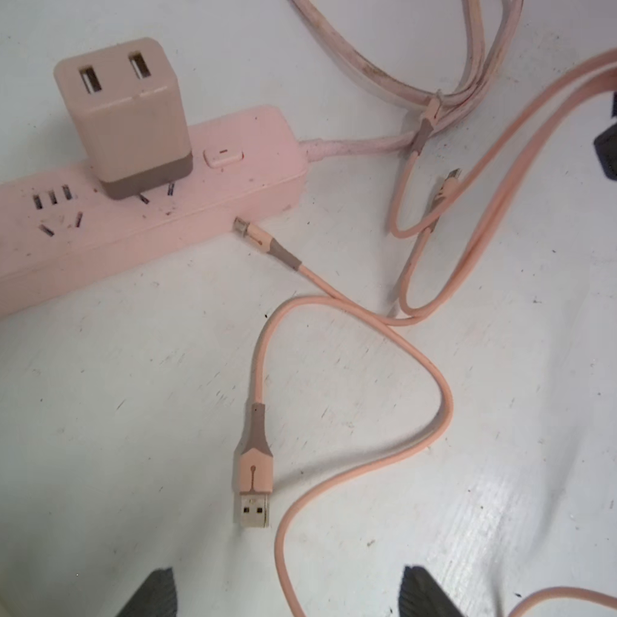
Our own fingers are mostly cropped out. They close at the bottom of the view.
Query: In image space from the wrist cam, does the gripper go up or down toward the strip? Reply in plain English.
Result: Should be up.
Query: Along the direction of approach, how far does the strip lie ahead of the tips (centimeters)? Reply in plain English.
Result: 11 centimeters more.
Query: Euclidean distance, fingertips → the charger (centimeters)? Reply in plain English.
Result: The fingertips are 16 centimeters from the charger.
Query: How far into the scene is the USB plug, counting from the camera (centimeters)? Reply in plain English.
Result: It's about 18 centimeters away.
Query: Tell me whether the USB plug sits left of the fingers. Write 1 for yes and 0 for no.
Result: 1
Query: Horizontal alignment with the strip requires moving which way, left or right? Reply in plain English.
Result: Should be left.
